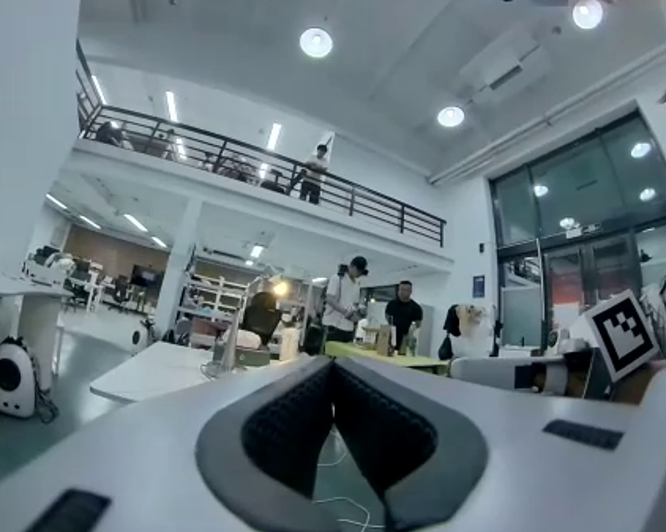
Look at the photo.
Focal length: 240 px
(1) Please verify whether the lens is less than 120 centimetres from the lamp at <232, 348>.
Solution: Yes.
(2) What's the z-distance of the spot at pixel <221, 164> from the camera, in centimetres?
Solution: 348.6
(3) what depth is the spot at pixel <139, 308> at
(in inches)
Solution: 227.0
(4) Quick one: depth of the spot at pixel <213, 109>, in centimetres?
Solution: 493.3
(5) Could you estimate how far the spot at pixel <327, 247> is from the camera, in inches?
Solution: 180.3
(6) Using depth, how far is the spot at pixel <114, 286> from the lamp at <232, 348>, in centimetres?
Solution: 743.6
